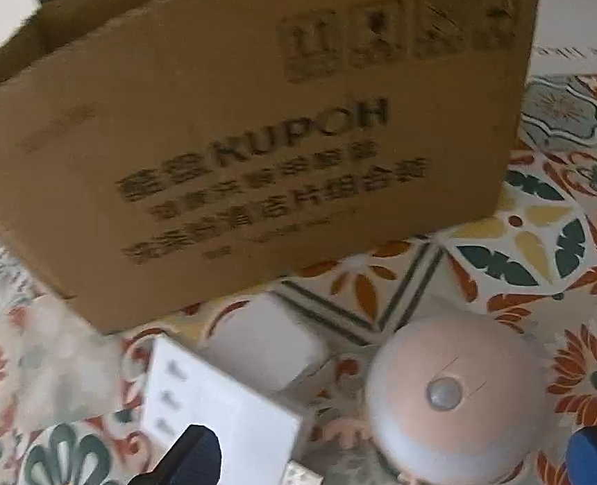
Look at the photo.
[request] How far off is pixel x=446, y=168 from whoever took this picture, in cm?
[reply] 18.1 centimeters.
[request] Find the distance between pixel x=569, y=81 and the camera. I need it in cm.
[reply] 29.7 centimeters.
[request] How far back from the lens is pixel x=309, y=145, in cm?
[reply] 15.8 centimeters.
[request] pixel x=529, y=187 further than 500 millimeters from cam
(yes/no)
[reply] No.
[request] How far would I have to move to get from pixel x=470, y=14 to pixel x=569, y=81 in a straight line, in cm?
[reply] 25.3 centimeters.
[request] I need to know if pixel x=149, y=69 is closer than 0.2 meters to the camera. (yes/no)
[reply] Yes.
